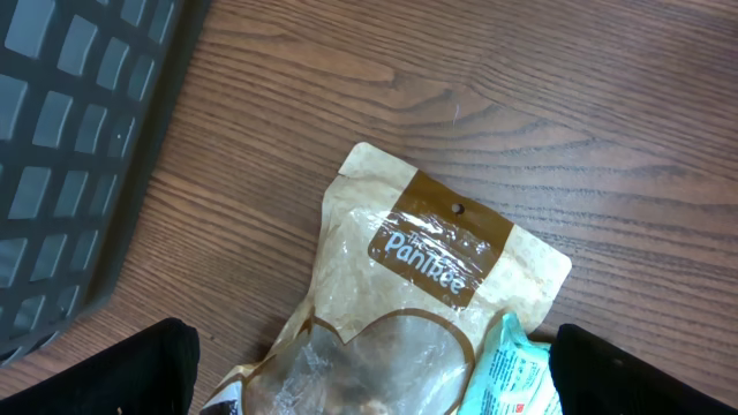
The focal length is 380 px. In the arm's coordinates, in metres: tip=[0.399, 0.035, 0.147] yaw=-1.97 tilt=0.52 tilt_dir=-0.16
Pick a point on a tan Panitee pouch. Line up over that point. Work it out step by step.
Tan Panitee pouch: at (429, 265)
Where the gripper would land: (397, 274)
Gap right in the picture ≈ 0.019 m
Gap up in the picture ≈ 0.006 m
Picture right, in the arm's axes = (cos(yaw), sin(yaw)) = (cos(-1.97), sin(-1.97)) = (-0.389, -0.921)
Picture up, in the arm's axes = (-sin(yaw), cos(yaw)) = (0.921, -0.389)
Move = gap right · picture right + gap up · picture up = 0.019 · (-0.389, -0.921) + 0.006 · (0.921, -0.389) = (-0.002, -0.020) m
Goal = tip + move = (0.399, 0.035) + (-0.002, -0.020) = (0.397, 0.015) m
Length of the move = √((-0.002)² + (-0.020)²) = 0.02010 m
Lined up to begin with (within 0.02 m)? 0.02010 ≥ 0.02, so no
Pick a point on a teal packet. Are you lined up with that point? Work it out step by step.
Teal packet: at (511, 387)
Where the gripper would land: (397, 274)
Gap right in the picture ≈ 0.064 m
Gap up in the picture ≈ -0.060 m
Picture right, in the arm's axes = (cos(yaw), sin(yaw)) = (cos(-1.97), sin(-1.97)) = (-0.389, -0.921)
Picture up, in the arm's axes = (-sin(yaw), cos(yaw)) = (0.921, -0.389)
Move = gap right · picture right + gap up · picture up = 0.064 · (-0.389, -0.921) + (-0.060) · (0.921, -0.389) = (-0.080, -0.036) m
Goal = tip + move = (0.399, 0.035) + (-0.080, -0.036) = (0.319, -0.001) m
Length of the move = √((-0.080)² + (-0.036)²) = 0.088 m
Lined up (within 0.02 m)? 0.088 ≥ 0.02, so no
